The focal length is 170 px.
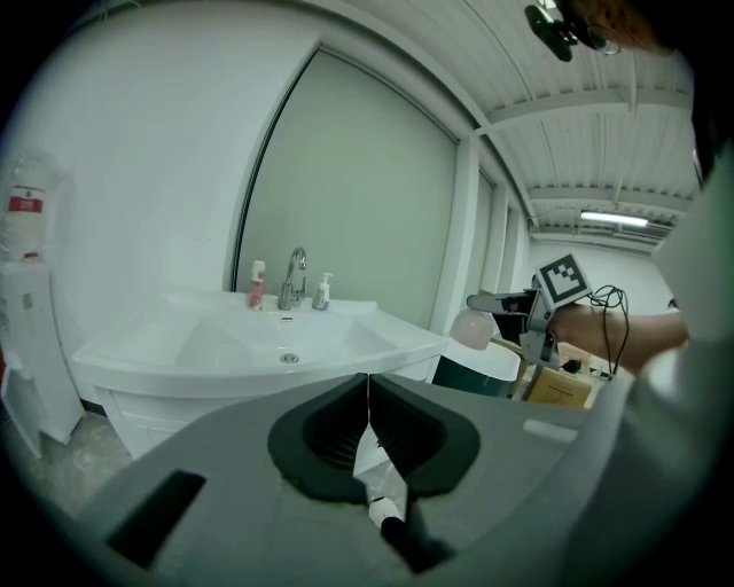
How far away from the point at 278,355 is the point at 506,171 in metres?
3.18

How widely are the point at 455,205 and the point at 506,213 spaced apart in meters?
1.12

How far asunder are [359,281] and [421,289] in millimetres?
605

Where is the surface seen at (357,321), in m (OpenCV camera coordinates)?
(-0.045, 0.135, 0.760)

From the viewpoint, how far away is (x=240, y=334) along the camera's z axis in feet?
1.75

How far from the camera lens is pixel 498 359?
3.133 feet

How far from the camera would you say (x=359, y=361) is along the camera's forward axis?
1.250 ft

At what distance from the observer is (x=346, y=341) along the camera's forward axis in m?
0.75

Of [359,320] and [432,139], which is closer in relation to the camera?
[359,320]

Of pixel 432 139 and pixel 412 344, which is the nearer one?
pixel 412 344

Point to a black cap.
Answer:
[393,530]

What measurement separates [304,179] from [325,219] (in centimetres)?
24.5

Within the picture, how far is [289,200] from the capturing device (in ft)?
2.56

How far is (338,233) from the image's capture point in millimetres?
956

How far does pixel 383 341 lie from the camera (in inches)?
23.93

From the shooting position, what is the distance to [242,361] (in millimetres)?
469

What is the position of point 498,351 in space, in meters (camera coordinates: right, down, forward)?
(1.012, 0.465, 1.113)
